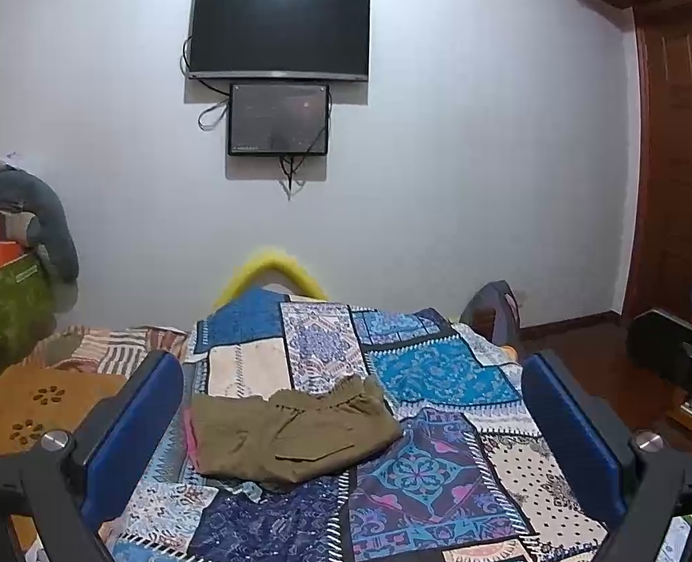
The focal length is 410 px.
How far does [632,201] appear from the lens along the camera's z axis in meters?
2.027

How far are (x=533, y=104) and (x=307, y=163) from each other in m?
1.180

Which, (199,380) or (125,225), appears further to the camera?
(125,225)

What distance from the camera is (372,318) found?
1.002 meters

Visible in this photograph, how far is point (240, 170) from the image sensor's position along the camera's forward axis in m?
1.571

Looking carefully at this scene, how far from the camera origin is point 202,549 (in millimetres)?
384

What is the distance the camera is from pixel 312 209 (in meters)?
1.680

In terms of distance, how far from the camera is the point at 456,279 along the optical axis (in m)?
1.925

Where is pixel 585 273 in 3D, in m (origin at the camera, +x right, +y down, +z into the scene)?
(1.419, -0.010, 2.139)

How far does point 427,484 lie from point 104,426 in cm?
46.3

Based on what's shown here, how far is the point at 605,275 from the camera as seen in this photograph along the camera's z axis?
7.183 feet

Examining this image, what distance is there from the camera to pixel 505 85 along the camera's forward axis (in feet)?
5.594

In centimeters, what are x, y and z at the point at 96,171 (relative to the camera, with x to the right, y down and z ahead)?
(-104.0, -42.7, 142.7)

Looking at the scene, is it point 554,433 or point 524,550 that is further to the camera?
point 524,550

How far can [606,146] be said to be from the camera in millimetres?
1939

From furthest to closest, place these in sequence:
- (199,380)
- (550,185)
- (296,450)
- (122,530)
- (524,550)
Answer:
1. (550,185)
2. (199,380)
3. (296,450)
4. (122,530)
5. (524,550)

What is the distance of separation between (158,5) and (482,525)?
6.274 ft

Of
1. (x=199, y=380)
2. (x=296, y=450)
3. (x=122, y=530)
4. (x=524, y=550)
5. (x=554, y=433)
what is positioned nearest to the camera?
(x=554, y=433)

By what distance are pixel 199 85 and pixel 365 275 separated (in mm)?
1079

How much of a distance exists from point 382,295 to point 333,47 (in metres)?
1.096

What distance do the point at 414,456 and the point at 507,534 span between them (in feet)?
0.582

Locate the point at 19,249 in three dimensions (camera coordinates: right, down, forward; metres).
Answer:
(-1.276, -0.082, 1.220)

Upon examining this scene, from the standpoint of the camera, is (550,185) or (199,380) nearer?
(199,380)
